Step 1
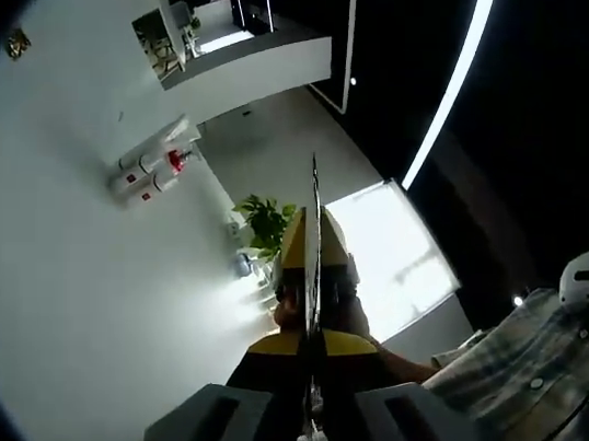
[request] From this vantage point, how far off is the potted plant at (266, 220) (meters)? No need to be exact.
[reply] 1.2
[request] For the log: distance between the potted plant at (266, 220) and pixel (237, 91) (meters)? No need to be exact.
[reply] 2.1
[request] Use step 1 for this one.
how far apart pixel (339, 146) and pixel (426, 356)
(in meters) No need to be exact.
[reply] 3.0
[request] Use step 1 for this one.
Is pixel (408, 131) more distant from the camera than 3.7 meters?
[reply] no
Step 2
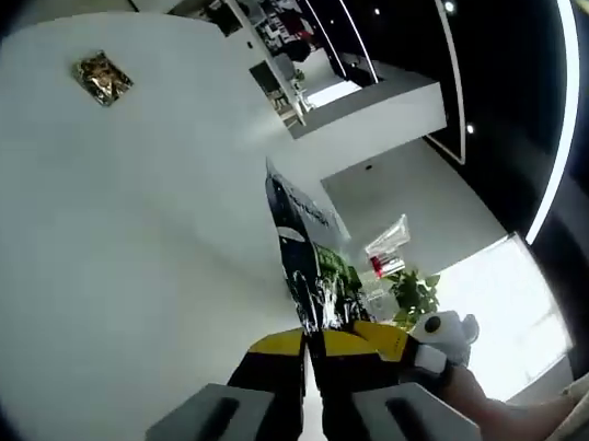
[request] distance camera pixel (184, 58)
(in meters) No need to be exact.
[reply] 0.3
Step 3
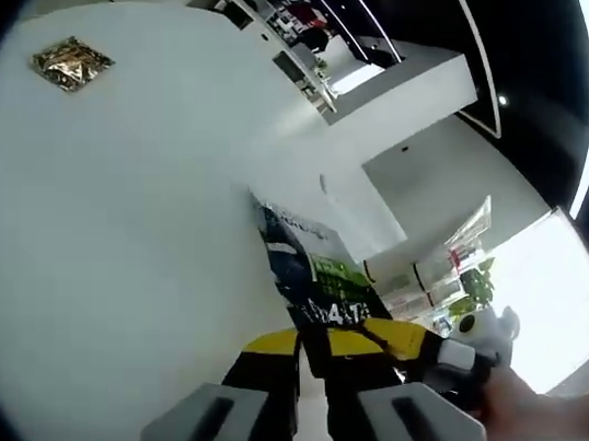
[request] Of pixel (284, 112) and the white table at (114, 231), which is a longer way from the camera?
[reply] pixel (284, 112)
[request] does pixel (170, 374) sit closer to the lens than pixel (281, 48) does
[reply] yes
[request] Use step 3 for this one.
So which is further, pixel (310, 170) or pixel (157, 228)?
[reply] pixel (310, 170)
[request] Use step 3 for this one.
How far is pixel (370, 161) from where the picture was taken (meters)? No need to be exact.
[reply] 3.5
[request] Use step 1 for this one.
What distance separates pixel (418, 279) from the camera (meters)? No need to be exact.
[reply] 2.4
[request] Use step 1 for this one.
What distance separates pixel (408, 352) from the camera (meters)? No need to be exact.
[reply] 2.1
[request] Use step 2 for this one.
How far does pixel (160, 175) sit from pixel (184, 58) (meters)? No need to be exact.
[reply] 0.3
